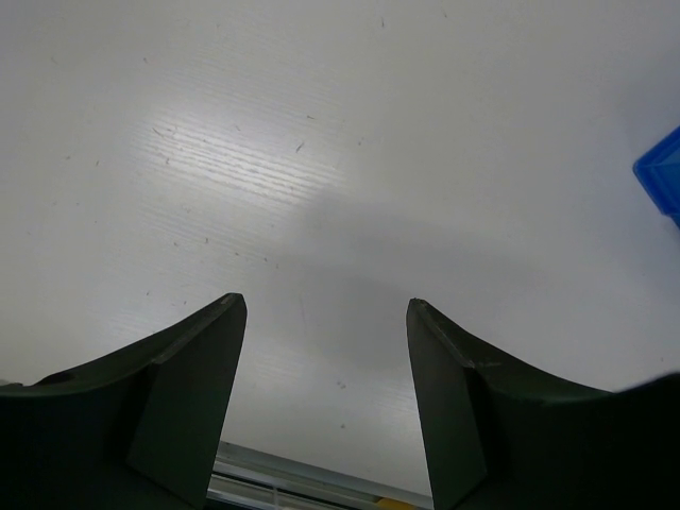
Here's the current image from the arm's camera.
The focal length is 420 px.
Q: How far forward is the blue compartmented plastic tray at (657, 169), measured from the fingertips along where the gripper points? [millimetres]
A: Roughly 192 mm ahead of the tips.
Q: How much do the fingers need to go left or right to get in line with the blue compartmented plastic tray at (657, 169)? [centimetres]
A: Around 26.5 cm to the right.
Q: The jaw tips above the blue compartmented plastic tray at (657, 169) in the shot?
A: No.
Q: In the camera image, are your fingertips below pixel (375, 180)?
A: Yes.
